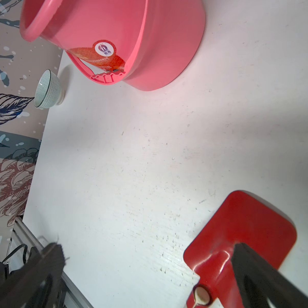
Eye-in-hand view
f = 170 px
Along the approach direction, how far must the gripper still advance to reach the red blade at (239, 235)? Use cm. 5
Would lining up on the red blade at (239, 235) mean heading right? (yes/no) Yes.
